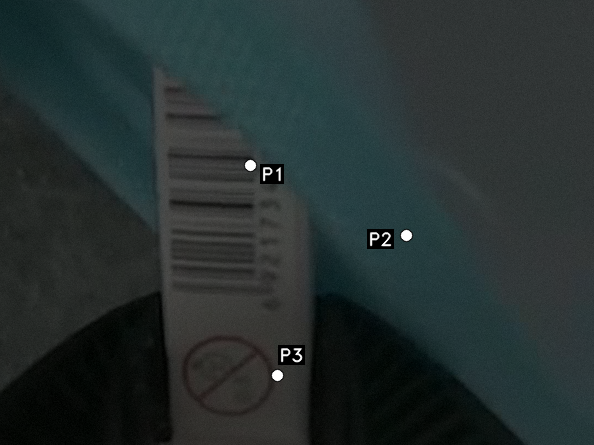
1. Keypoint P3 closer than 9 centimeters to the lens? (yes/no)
No.
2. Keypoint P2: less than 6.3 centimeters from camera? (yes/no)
No.
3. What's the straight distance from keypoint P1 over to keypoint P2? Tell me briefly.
2.1 centimeters or so.
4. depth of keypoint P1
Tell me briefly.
Approximately 11.2 centimeters.
